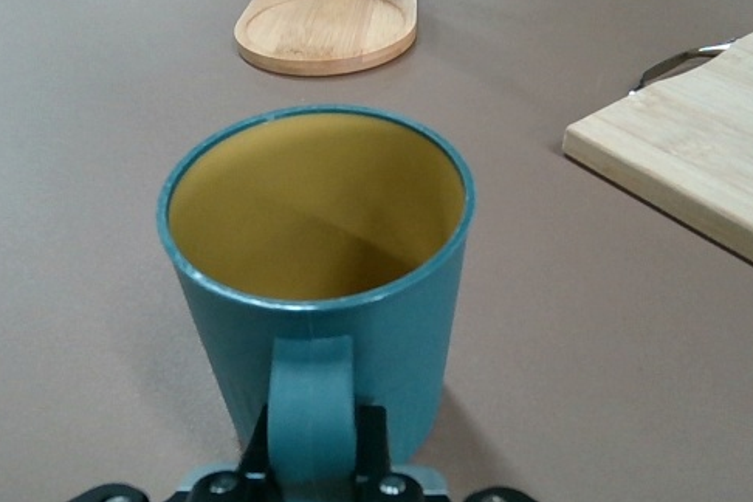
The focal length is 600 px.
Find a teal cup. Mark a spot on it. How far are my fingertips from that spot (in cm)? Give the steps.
Where the fingertips would meet: pixel (322, 464), depth ≈ 16.4 cm
Teal cup: pixel (315, 222), depth ≈ 20.4 cm
Forward = object depth − fingertip depth = 20.4 − 16.4 = 4.0 cm
Right of the fingertips ≈ -0.5 cm
Down from the fingertips ≈ -6.7 cm
Distance = √(forward² + right² + down²) = √(4.0² + (-0.5)² + (-6.7)²) = 7.8 cm
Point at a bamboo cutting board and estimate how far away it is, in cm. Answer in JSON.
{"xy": [735, 144], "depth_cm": 29.9}
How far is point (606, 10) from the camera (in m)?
0.47
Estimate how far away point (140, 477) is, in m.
0.20
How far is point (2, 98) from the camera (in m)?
0.41
